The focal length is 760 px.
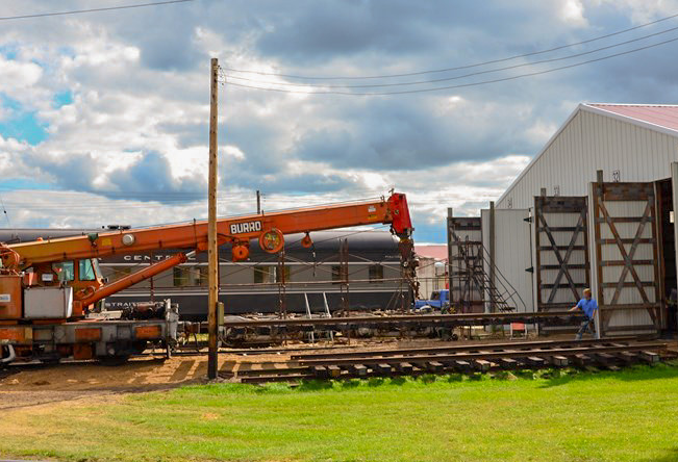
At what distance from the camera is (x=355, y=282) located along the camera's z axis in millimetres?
29490

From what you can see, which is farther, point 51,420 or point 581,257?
point 581,257

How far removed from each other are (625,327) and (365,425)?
12.3m

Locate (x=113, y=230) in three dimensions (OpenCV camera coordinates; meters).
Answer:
(-5.76, -0.01, 19.08)

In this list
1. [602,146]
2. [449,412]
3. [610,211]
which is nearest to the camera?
[449,412]

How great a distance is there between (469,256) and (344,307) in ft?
20.3

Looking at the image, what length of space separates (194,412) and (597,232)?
41.3ft

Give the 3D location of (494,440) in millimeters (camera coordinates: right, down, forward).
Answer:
(1970, 2670, 9679)

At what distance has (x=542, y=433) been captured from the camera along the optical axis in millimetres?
10131

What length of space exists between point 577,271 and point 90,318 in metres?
16.0

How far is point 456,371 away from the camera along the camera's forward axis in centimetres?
1643

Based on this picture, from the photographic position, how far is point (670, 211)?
24.3 meters

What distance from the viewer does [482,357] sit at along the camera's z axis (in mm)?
17050

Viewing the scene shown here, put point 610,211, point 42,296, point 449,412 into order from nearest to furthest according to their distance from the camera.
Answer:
point 449,412
point 42,296
point 610,211

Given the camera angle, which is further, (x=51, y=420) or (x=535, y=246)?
(x=535, y=246)

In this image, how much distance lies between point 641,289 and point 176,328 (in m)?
12.5

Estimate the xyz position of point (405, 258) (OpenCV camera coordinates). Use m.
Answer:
(2.46, 1.03, 28.12)

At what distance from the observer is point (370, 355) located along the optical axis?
17722mm

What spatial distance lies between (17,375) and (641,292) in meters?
16.2

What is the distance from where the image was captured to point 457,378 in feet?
52.3

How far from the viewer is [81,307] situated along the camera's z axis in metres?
18.6

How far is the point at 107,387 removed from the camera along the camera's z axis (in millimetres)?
15874

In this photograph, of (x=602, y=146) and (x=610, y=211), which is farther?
(x=602, y=146)
